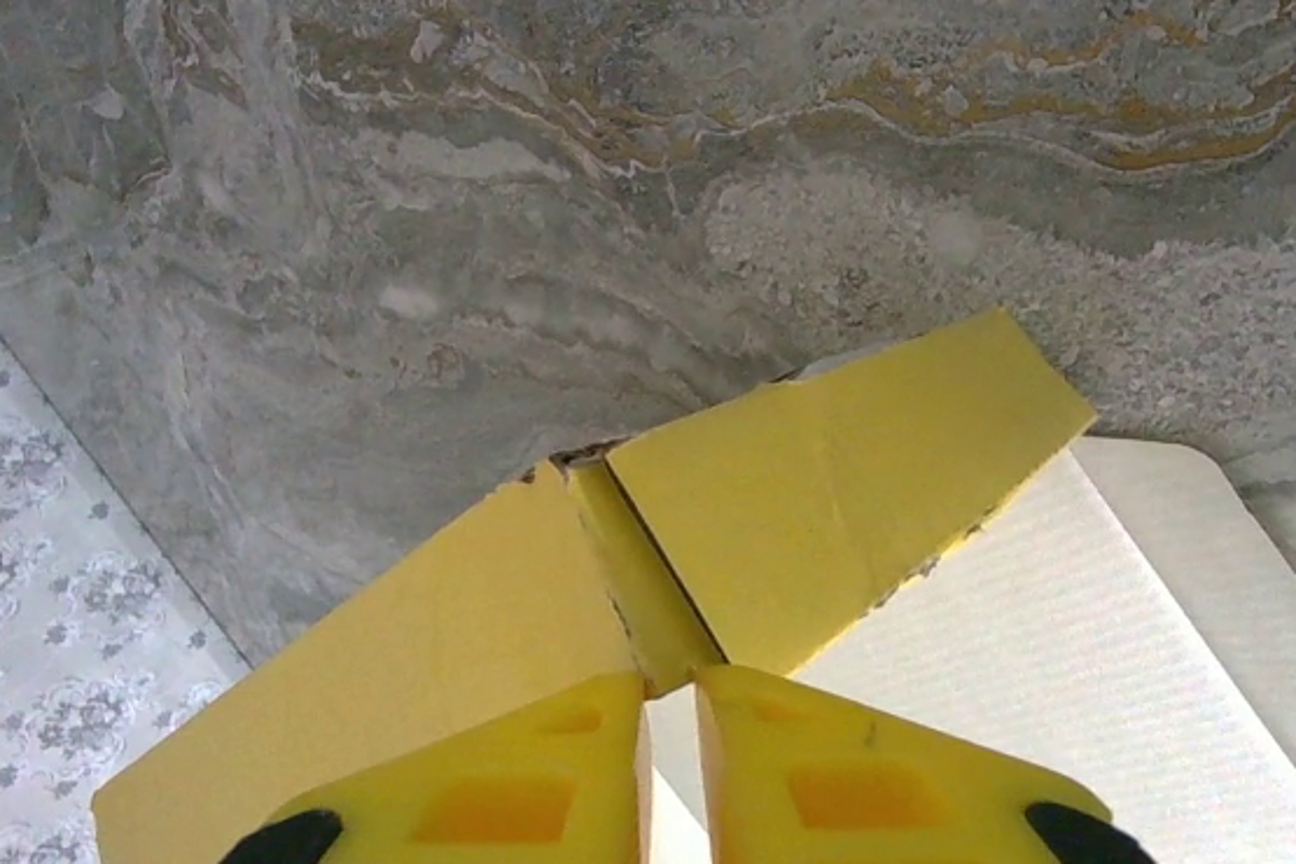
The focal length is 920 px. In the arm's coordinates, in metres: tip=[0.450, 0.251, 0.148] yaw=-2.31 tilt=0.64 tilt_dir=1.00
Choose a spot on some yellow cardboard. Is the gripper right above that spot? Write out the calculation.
Yellow cardboard: at (785, 505)
Where the gripper would land: (1067, 263)
Gap right in the image ≈ -0.010 m
Gap up in the image ≈ -0.002 m
Image right, in the arm's axes = (cos(yaw), sin(yaw)) = (cos(-2.31), sin(-2.31)) = (-0.674, -0.739)
Image up, in the arm's axes = (-sin(yaw), cos(yaw)) = (0.739, -0.674)
Move = gap right * image right + gap up * image up = -0.010 * (-0.674, -0.739) + (-0.002) * (0.739, -0.674) = (0.005, 0.009) m
New position = tip + move = (0.450, 0.251) + (0.005, 0.009) = (0.455, 0.260) m
Length of the move = sqrt(0.005^2 + 0.009^2) = 0.010 m
Lined up (within 0.02 m)? 0.010 < 0.02, so yes
